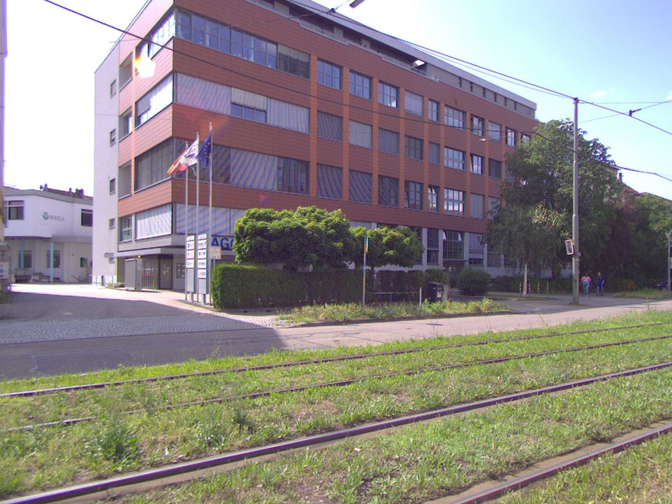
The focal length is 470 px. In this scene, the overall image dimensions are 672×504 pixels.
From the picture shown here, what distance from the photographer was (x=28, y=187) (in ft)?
175

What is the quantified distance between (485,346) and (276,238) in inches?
440

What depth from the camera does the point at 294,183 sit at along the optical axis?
37.8 meters

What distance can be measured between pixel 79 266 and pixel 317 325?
57.5 m

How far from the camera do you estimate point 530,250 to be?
29635 mm

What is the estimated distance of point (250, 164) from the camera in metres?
35.1

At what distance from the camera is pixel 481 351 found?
28.0 feet

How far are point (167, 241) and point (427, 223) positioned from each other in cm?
2708

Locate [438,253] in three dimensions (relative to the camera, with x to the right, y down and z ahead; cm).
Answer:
(1066, 18, 4971)

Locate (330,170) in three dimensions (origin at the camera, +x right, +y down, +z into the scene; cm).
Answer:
(-55, -665, 4018)

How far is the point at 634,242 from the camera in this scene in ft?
142

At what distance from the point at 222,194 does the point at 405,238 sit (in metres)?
16.5

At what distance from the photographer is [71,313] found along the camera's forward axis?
1534cm

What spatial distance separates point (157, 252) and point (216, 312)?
17.8 meters

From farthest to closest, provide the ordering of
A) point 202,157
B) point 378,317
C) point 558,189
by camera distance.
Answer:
1. point 558,189
2. point 202,157
3. point 378,317

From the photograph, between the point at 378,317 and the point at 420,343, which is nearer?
the point at 420,343

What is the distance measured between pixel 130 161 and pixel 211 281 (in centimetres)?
2363

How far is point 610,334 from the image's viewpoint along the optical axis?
1113cm

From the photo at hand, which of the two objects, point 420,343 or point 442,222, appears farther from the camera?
point 442,222

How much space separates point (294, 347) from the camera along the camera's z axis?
8.52 m

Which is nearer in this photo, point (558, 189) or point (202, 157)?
point (202, 157)

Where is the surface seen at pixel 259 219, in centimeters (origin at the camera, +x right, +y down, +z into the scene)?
(-309, -125, 1888)

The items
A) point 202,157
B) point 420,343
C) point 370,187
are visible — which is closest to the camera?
point 420,343
